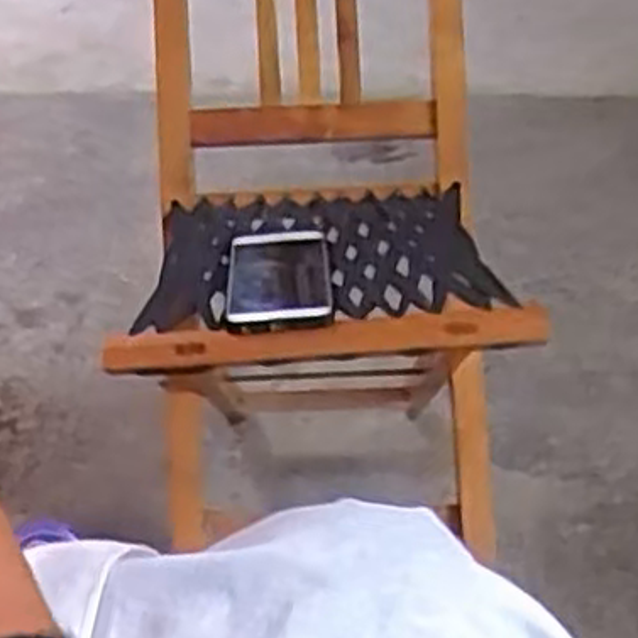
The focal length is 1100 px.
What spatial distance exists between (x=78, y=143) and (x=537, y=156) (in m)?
0.741

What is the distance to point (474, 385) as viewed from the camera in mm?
936

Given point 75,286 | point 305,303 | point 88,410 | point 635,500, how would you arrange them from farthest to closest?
point 75,286
point 88,410
point 635,500
point 305,303

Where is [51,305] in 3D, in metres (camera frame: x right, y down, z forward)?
(-0.337, -0.017, 1.370)

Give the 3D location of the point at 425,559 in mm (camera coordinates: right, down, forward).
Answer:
(39, 87, 405)

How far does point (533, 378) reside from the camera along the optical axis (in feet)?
4.051

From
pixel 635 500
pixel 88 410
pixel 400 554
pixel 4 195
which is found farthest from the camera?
pixel 4 195

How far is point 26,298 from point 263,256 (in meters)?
0.616

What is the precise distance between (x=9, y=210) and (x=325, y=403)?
2.333ft

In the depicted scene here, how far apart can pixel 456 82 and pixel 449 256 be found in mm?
185

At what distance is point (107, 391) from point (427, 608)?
0.879 m

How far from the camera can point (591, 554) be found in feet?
3.401

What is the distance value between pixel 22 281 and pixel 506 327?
850mm

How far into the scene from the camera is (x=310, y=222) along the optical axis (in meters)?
0.942

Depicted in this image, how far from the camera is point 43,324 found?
4.346ft

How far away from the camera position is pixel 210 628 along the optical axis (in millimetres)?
382

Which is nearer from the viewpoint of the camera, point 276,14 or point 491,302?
point 491,302

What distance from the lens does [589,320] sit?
1.332 meters

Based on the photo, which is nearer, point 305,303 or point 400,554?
point 400,554

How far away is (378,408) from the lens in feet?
3.709

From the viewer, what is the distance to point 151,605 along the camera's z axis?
0.395 m

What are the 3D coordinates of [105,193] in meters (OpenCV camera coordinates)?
(-0.314, -0.184, 1.594)
